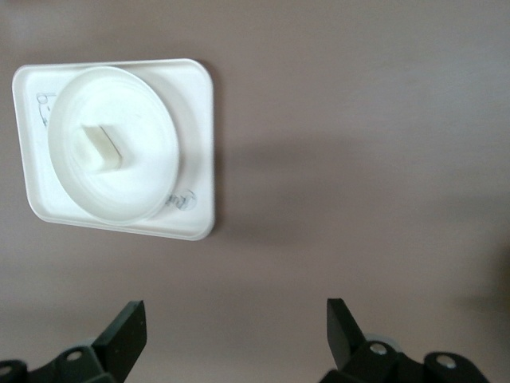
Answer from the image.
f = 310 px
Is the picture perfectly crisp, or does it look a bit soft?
It looks a bit soft, with fine details slightly blurred.
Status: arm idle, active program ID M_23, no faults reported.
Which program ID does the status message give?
M_23
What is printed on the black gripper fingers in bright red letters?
There are no bright red letters on the gripper fingers; they are plain black.
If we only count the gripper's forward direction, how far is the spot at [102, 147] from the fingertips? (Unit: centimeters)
roughly 25.5 centimeters
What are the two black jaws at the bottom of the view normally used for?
They are used for gripping and picking up objects.
